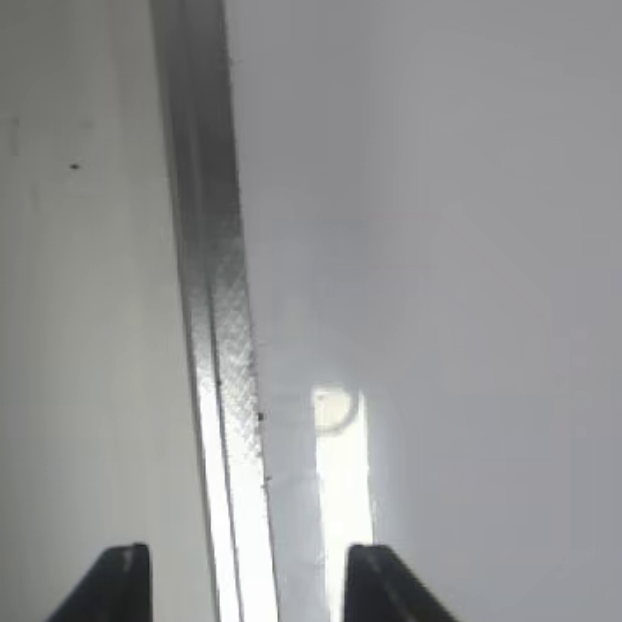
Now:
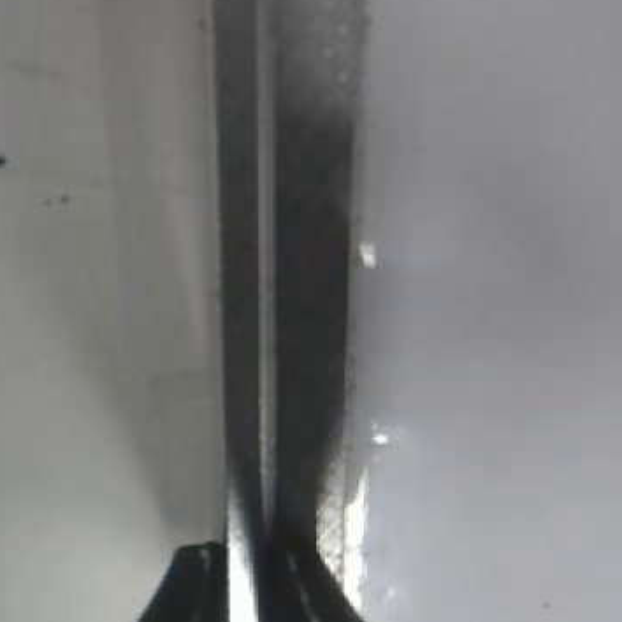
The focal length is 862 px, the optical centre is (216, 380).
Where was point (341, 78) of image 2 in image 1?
[233, 114]
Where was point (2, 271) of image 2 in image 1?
[87, 215]
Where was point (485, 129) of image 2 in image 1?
[299, 132]
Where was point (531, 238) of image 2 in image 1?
[329, 181]
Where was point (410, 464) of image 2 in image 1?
[289, 300]
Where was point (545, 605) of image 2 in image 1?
[371, 377]
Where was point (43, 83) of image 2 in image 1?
[105, 127]
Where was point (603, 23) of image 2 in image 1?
[342, 84]
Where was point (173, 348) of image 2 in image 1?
[169, 248]
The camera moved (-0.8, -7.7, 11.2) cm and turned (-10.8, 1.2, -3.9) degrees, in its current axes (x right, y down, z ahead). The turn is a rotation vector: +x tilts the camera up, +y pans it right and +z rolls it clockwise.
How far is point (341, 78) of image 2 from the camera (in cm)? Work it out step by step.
Same point in image 1: (233, 114)
Lens distortion: small
Without the rotation = (233, 114) rotated by (10.8, -1.2, 3.9) degrees = (241, -76)
Disparity in y = -76 - 78 = -154 px
Pixels from centre = -76 - 380 = -456 px
Depth = (focal length * move down - pixels from centre * move ahead) / disparity = (862 * (-7.7) - (-456) * 11.2) / (-154) = (-6637.4 - (-5107.2)) / (-154) = -1530.2 / (-154) = 9.9 cm
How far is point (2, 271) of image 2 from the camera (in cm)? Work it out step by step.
Same point in image 1: (87, 215)
Lens distortion: small
Without the rotation = (87, 215) rotated by (10.8, -1.2, 3.9) degrees = (78, 27)
Disparity in y = 27 - 271 = -244 px
Pixels from centre = 27 - 380 = -353 px
Depth = (focal length * move down - pixels from centre * move ahead) / disparity = (862 * (-7.7) - (-353) * 11.2) / (-244) = (-6637.4 - (-3953.6)) / (-244) = -2683.8 / (-244) = 11.0 cm
